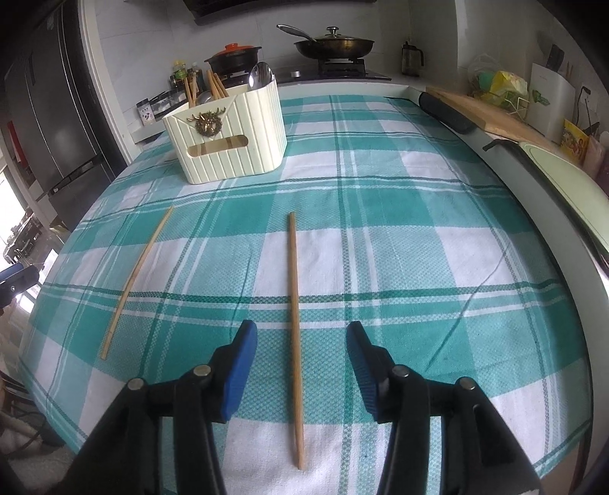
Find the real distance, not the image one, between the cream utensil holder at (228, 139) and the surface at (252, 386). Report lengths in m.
0.293 meters
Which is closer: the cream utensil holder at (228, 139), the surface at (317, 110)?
the cream utensil holder at (228, 139)
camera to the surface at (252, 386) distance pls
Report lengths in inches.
5.7 inches
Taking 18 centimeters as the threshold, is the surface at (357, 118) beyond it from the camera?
yep
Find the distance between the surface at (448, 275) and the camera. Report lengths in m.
0.177 meters
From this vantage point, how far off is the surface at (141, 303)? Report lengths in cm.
20.0 centimeters
